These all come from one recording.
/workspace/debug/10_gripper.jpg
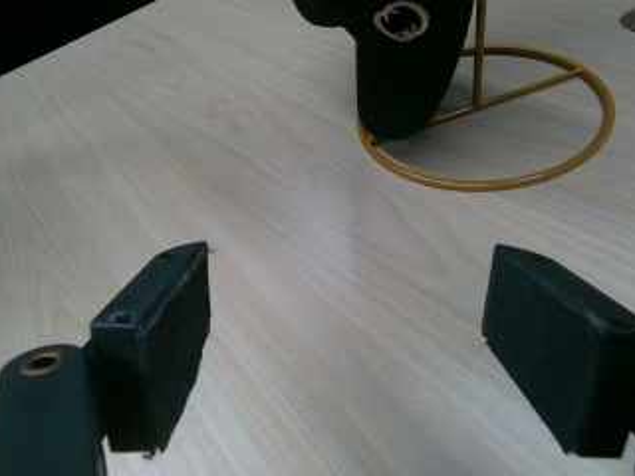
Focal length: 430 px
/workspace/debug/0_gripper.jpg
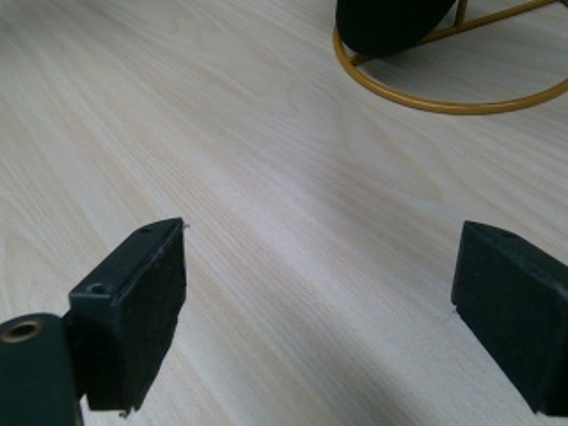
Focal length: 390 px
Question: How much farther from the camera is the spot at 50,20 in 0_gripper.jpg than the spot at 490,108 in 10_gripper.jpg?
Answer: 4.8 cm

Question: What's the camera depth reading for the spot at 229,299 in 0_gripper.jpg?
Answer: 16.6 cm

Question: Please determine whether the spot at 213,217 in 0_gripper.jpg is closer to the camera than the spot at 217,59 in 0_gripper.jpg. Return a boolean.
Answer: True

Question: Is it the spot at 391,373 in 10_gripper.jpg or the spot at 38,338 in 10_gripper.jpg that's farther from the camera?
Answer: The spot at 38,338 in 10_gripper.jpg

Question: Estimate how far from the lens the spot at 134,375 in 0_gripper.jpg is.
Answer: 6.7 cm

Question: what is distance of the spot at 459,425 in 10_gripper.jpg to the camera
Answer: 16.8 cm

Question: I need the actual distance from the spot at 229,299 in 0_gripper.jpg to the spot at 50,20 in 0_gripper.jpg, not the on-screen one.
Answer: 32.6 cm

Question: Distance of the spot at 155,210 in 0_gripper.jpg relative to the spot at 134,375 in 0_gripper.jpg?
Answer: 14.1 cm

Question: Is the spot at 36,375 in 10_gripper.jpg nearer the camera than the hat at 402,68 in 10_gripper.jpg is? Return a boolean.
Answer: True

